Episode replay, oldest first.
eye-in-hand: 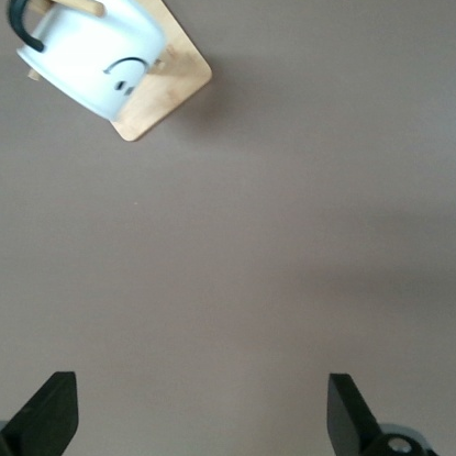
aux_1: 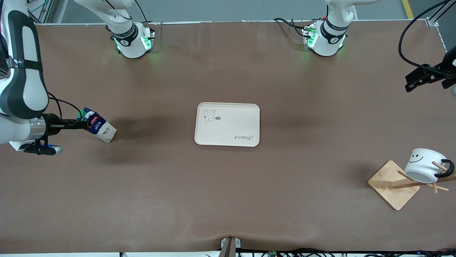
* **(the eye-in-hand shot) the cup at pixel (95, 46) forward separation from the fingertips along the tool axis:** 0.178 metres
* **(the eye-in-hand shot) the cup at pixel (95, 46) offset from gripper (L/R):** 0.094 metres left
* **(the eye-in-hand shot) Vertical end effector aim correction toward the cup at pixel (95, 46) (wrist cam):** up
